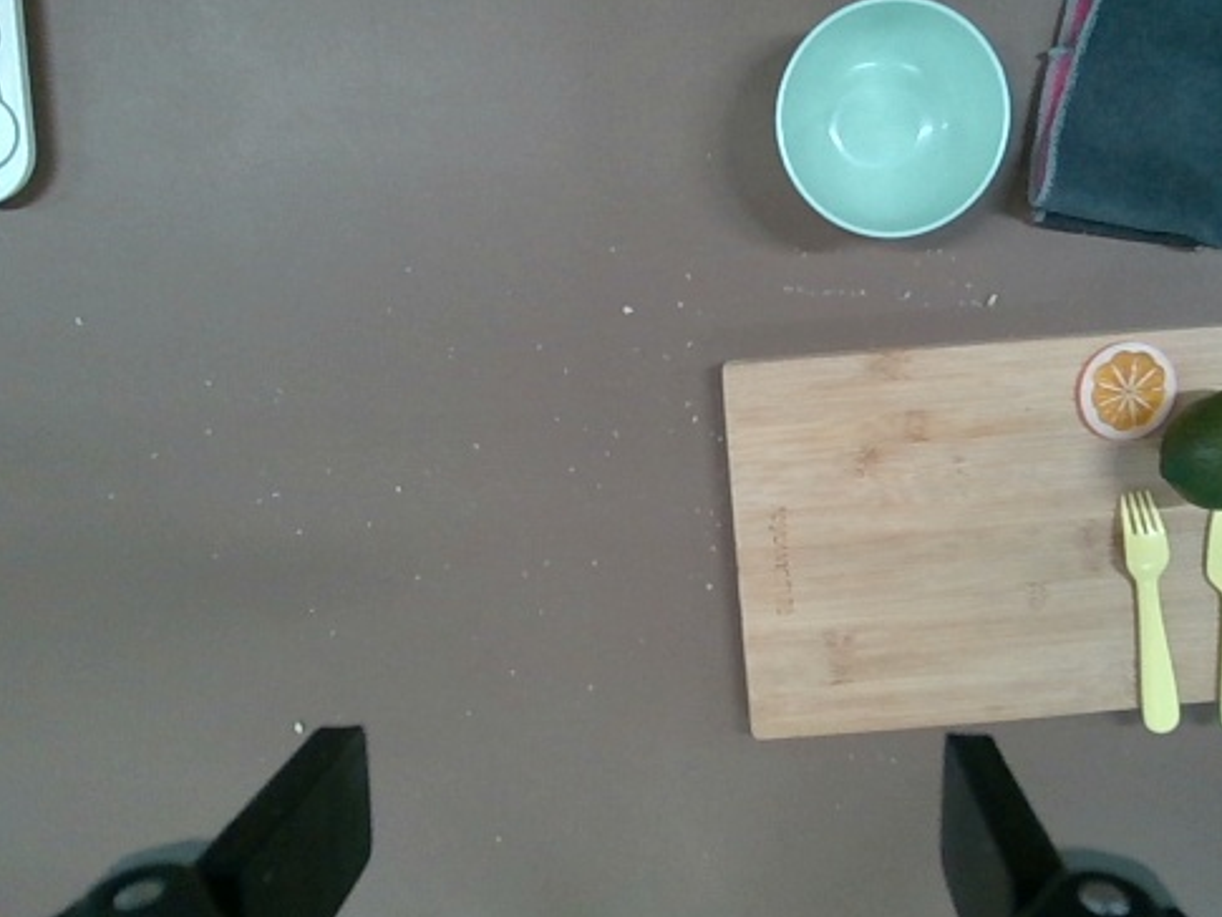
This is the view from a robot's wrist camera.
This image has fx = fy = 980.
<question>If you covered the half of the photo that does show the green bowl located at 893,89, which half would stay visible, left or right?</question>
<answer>left</answer>
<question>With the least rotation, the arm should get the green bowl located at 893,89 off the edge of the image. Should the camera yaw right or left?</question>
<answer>left</answer>
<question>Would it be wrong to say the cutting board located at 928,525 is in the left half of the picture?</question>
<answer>yes</answer>
